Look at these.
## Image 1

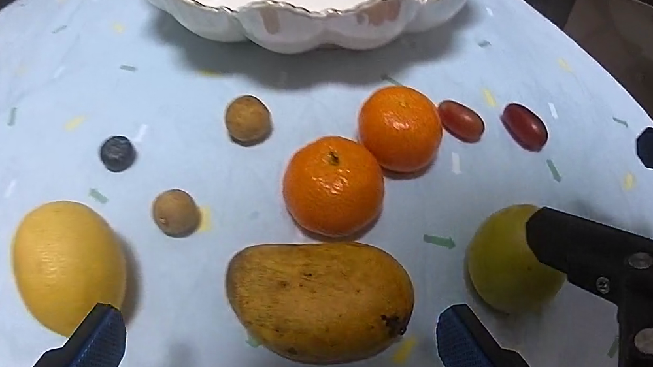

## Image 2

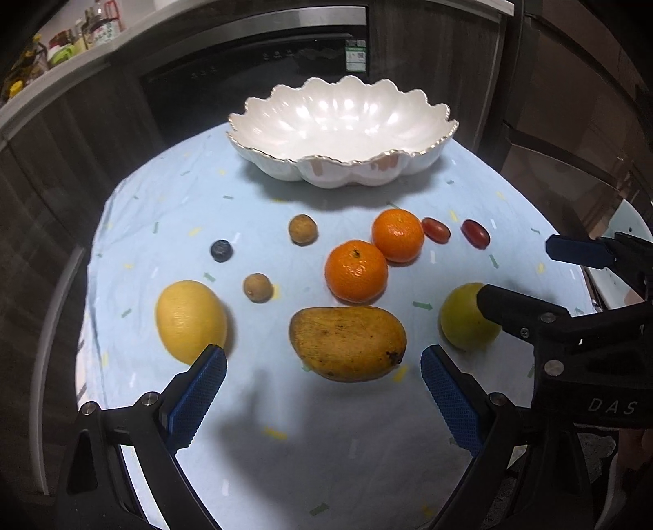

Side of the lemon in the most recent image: left.
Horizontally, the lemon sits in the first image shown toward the left.
